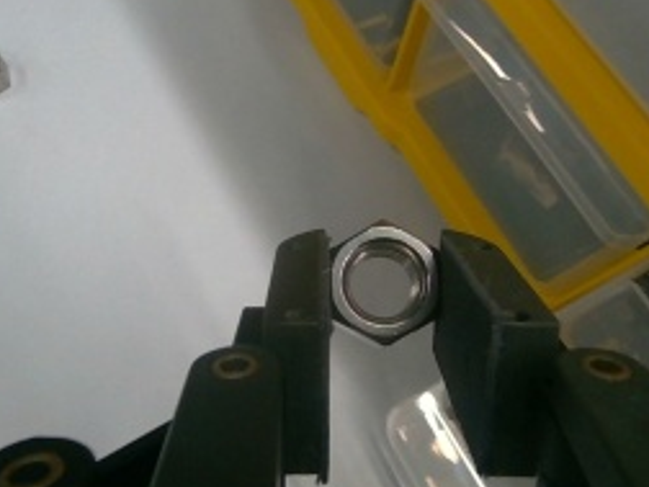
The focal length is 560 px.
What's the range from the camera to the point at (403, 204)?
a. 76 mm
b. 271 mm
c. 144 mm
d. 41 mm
b.
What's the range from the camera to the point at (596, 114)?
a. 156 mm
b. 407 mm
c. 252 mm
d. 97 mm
a.
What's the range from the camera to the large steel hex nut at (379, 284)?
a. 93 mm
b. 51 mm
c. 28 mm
a.
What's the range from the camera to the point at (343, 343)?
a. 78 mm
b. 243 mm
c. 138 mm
b.
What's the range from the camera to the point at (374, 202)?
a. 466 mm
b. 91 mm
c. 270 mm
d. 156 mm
c.
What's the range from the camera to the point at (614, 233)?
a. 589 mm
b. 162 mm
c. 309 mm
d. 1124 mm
b.
